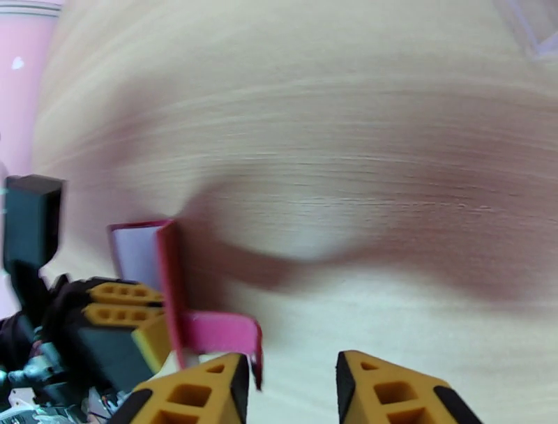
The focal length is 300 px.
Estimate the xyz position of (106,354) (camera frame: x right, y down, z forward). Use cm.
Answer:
(-10.6, 7.8, 12.9)

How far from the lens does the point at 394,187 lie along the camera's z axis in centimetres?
12.0

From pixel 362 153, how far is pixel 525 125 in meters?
0.08

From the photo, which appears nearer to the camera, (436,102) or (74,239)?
(436,102)

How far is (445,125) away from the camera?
10.5 cm

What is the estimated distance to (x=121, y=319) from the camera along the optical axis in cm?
14.5

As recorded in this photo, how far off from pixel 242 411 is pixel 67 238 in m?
0.38

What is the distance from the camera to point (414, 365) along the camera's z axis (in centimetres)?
12.4

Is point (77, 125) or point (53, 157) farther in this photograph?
point (53, 157)

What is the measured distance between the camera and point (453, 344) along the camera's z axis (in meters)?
0.11

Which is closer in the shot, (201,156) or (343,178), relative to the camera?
(343,178)

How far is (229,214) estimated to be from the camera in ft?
0.54

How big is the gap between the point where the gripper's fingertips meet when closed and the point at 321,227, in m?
0.07

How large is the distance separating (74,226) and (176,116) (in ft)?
0.79

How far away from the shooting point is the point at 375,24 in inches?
4.33

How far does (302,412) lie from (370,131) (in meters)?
0.17

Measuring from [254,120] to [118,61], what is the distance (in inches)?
7.36

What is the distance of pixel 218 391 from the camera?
6.5 cm

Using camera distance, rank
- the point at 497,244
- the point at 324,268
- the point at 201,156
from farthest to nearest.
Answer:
the point at 201,156 > the point at 324,268 > the point at 497,244

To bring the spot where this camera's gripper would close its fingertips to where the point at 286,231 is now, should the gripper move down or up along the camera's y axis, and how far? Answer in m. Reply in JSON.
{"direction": "up", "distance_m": 0.043}

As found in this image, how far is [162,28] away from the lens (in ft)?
0.58

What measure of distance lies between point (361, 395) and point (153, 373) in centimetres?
14.0

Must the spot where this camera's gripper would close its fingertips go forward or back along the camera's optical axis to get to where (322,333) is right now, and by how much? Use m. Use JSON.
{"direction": "forward", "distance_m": 0.056}

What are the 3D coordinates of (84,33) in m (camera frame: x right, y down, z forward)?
(-0.289, -0.260, 0.258)

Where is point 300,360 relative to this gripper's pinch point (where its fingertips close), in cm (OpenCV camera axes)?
(0.3, 3.2, 6.5)

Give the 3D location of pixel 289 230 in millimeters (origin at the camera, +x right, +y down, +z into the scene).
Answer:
(-1, 5, 147)

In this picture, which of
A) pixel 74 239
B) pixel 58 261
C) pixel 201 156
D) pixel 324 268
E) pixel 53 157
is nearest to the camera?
pixel 324 268
